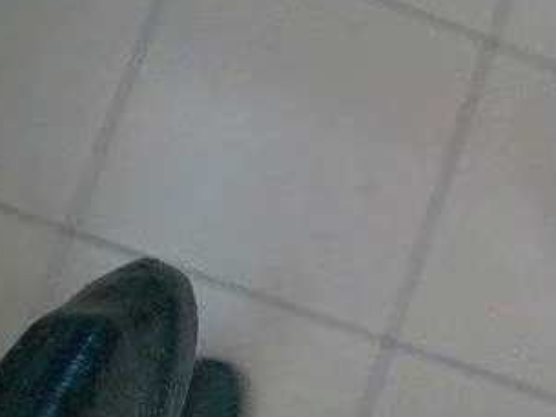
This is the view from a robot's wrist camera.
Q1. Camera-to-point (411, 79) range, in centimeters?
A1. 68.4 cm.

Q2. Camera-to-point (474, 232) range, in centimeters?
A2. 67.2 cm.

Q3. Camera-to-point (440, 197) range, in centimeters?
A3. 67.5 cm.

